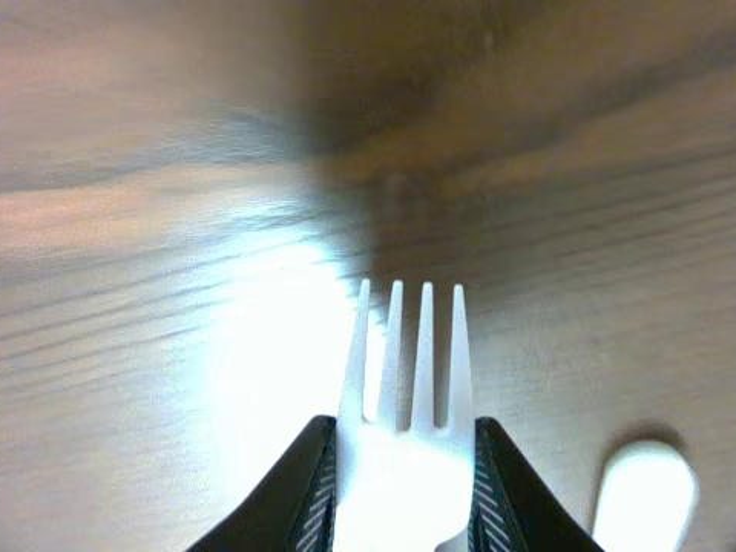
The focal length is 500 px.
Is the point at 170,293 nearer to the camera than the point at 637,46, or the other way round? The point at 637,46.
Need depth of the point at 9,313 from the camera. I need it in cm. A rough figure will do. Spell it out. Twelve centimetres.
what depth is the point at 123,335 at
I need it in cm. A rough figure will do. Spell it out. Twelve centimetres.
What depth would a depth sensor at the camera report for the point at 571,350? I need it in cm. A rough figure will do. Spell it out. Eleven centimetres.
